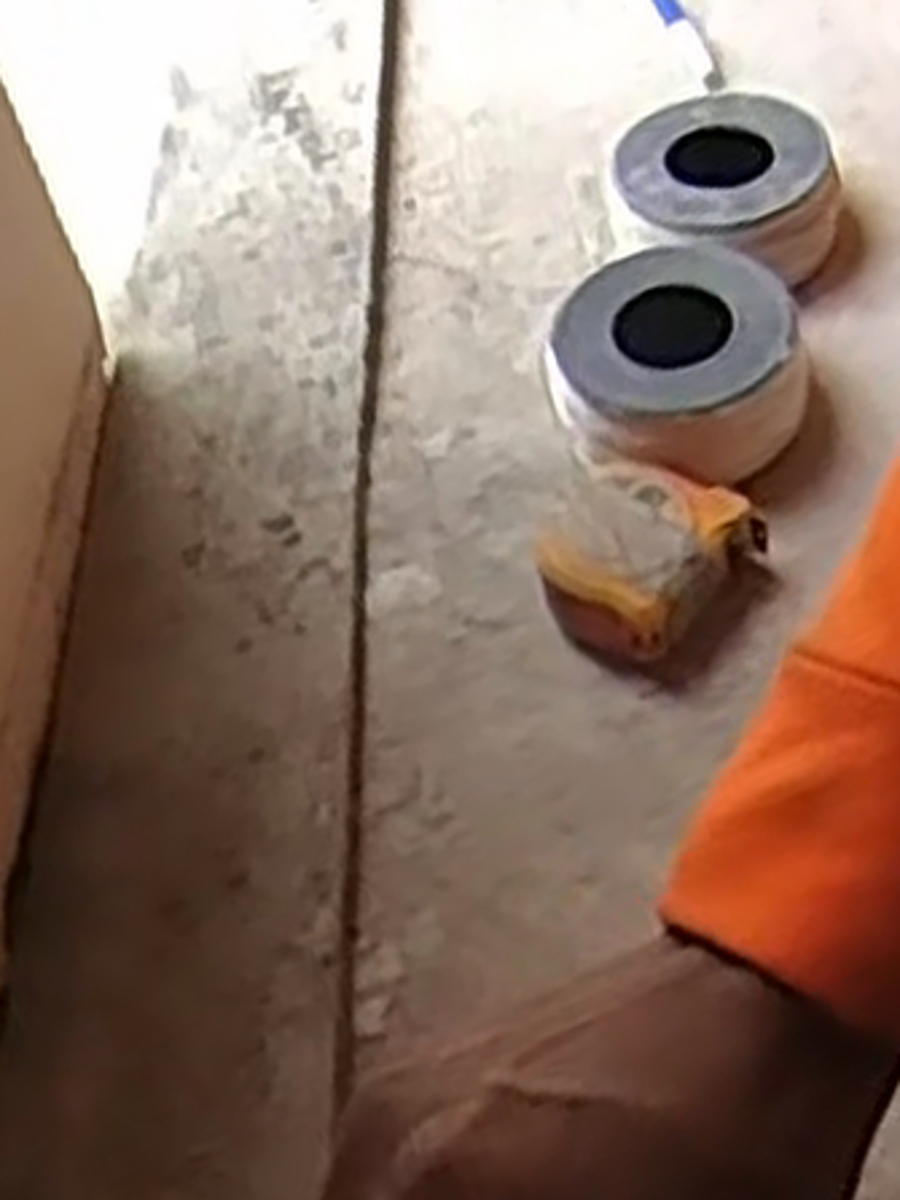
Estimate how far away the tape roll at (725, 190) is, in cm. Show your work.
Opposite edges: (609, 190), (842, 190)
Physical span ≈ 9.1 cm
Span in the image = 842 - 609 = 233 px
Focal length ≈ 2140 px
Distance from the camera = focal length · physical span / span in the image = 2140 · 9.1 / 233 = 83.6 cm
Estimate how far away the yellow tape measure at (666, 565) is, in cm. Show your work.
Opposite edges: (535, 558), (767, 558)
Physical span ≈ 7.8 cm
Span in the image = 767 - 535 = 232 px
Distance from the camera = focal length · physical span / span in the image = 2140 · 7.8 / 232 = 71.9 cm
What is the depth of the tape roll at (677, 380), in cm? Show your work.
Opposite edges: (542, 365), (811, 365)
Physical span ≈ 9.7 cm
Span in the image = 811 - 542 = 269 px
Distance from the camera = focal length · physical span / span in the image = 2140 · 9.7 / 269 = 77.2 cm
